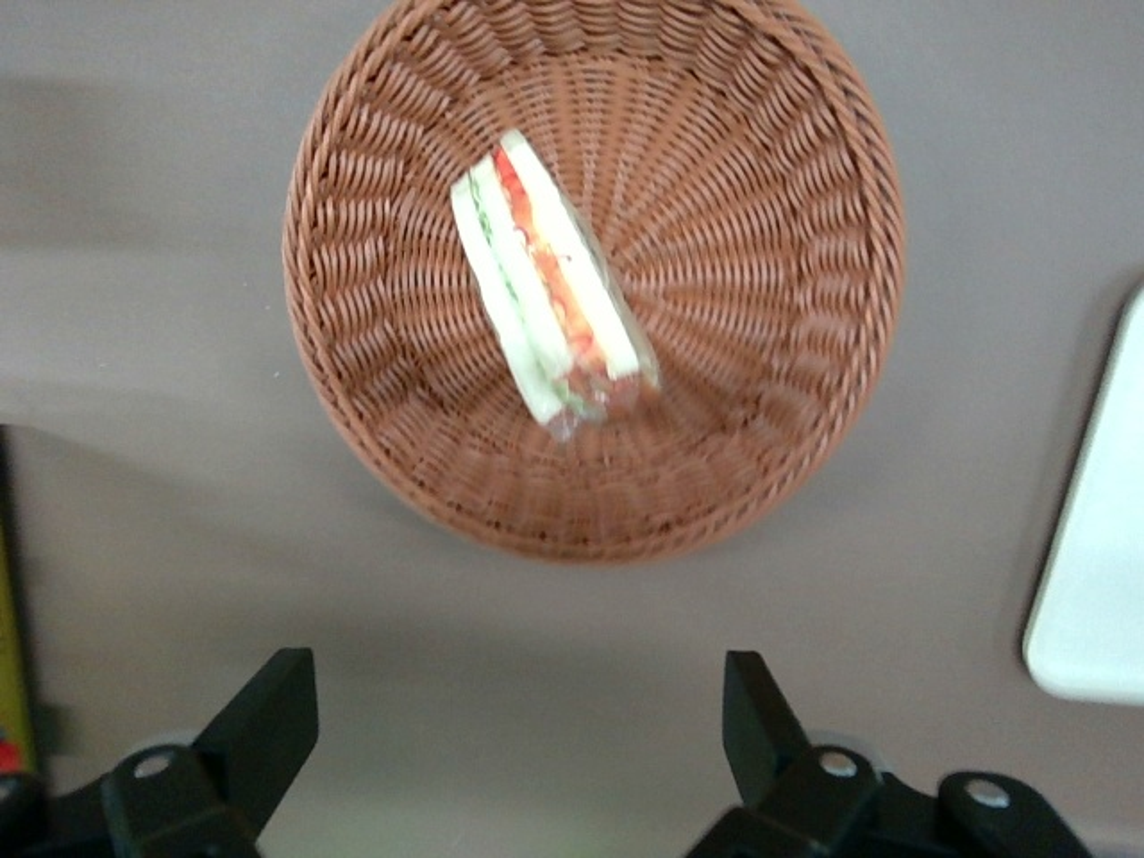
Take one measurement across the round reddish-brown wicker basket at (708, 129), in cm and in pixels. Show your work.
True size: about 28.9 cm
Edge pixels: (288, 281), (901, 281)
Size in the image = 901 - 288 = 613 px
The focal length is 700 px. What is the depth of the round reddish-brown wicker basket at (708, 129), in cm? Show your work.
Depth = focal length * true size / size in the image = 700 * 28.9 / 613 = 33.0 cm
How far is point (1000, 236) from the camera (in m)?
0.364
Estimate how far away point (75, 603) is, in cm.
45.5
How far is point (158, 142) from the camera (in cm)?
36.7
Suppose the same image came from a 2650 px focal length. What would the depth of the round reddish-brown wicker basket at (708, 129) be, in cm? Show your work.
Depth = focal length * true size / size in the image = 2650 * 28.9 / 613 = 124.9 cm
